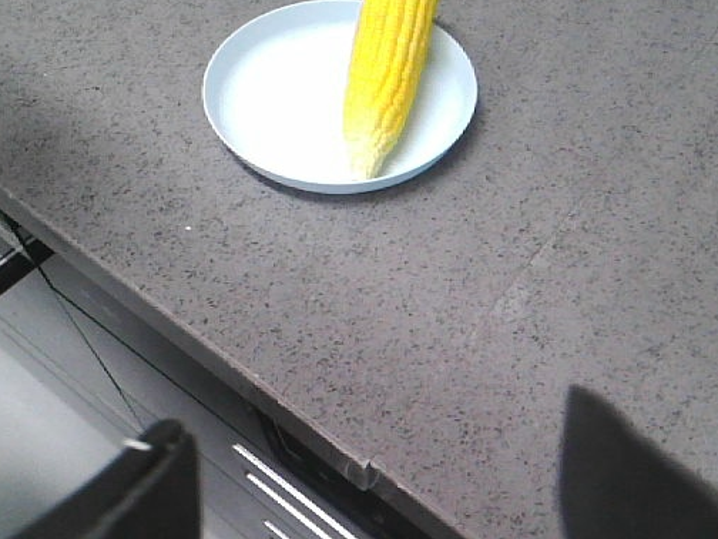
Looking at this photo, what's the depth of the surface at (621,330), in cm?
38.9 cm

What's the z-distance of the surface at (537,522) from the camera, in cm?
32.8 cm

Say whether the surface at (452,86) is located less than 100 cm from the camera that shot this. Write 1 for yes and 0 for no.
1

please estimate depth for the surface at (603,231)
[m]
0.428 m

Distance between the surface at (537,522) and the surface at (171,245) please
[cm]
25.3 cm

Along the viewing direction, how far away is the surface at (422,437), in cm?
35.1 cm

